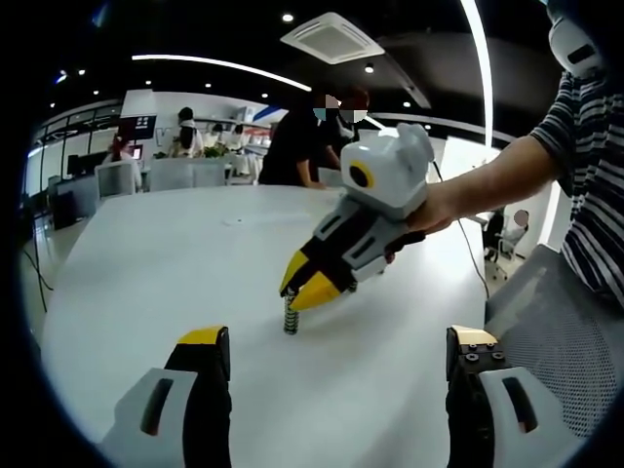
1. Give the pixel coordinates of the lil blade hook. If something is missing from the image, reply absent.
absent
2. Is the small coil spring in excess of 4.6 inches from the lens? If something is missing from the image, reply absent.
yes
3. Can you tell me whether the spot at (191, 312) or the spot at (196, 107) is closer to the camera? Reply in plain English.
The nearer one is the spot at (191, 312).
